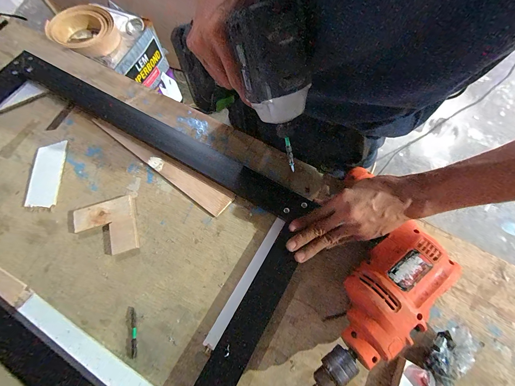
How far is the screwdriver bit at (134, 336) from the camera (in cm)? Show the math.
Opposite edges: (133, 307), (134, 358)
True size ≈ 7.0 cm
Size in pixels = √((134 - 133)² + (358 - 307)²) = 51 px
Focal length ≈ 240 px
Distance = focal length × true size / size in pixels = 240 × 7.0 / 51 = 32.9 cm
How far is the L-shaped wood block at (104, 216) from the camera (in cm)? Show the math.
Opposite edges: (73, 232), (135, 215)
True size ≈ 10.2 cm
Size in pixels = √((135 - 73)² + (232 - 215)²) = 64 px
Distance = focal length × true size / size in pixels = 240 × 10.2 / 64 = 38.2 cm
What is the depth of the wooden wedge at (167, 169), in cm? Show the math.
Opposite edges: (92, 121), (231, 202)
True size ≈ 28.4 cm
Size in pixels = √((231 - 92)² + (202 - 121)²) = 161 px
Distance = focal length × true size / size in pixels = 240 × 28.4 / 161 = 42.3 cm
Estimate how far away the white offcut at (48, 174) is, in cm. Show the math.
Opposite edges: (52, 144), (39, 207)
True size ≈ 11.3 cm
Size in pixels = √((52 - 39)² + (207 - 144)²) = 64 px
Distance = focal length × true size / size in pixels = 240 × 11.3 / 64 = 42.4 cm
